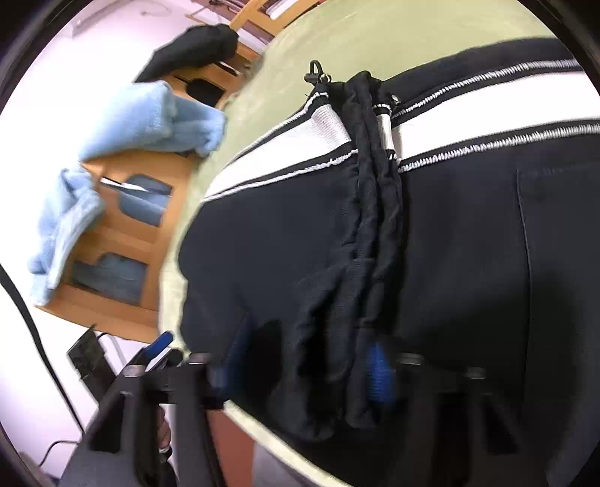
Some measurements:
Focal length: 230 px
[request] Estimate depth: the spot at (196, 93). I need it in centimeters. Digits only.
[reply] 68.5
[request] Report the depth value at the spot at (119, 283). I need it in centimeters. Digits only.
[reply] 49.9
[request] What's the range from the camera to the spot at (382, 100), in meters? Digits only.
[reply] 0.120
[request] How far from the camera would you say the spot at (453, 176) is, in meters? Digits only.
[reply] 0.100
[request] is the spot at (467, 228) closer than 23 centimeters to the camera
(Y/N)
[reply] Y
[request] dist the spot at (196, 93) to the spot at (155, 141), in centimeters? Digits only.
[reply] 35.9
